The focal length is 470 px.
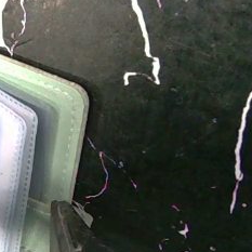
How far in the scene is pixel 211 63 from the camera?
117 mm

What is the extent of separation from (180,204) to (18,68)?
6.2cm

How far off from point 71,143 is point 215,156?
0.042 metres

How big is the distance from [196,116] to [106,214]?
45mm

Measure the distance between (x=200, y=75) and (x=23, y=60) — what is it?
0.175 feet

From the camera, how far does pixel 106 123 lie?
0.136m

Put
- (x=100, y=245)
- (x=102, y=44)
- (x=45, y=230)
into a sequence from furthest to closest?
(x=45, y=230) → (x=102, y=44) → (x=100, y=245)

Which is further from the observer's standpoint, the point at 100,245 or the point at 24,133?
the point at 24,133

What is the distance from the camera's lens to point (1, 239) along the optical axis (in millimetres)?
159

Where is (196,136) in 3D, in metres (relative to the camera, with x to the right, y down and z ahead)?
(0.017, 0.003, 0.126)

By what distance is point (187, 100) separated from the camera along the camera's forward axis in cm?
12.3

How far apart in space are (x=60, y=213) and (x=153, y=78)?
0.145 ft

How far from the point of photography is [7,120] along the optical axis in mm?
140

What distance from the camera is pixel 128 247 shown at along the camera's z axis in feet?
0.487

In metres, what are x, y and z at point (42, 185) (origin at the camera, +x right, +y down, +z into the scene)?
(-0.027, 0.019, 0.151)

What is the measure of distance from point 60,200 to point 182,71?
2.30 inches

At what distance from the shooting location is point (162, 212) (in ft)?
0.453

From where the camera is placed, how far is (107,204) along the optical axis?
0.480 feet

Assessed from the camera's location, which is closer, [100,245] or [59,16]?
[100,245]

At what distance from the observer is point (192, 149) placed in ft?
0.418

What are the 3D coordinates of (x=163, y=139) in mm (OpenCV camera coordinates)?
(10, 4, 130)

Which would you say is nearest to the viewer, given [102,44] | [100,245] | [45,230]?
[100,245]
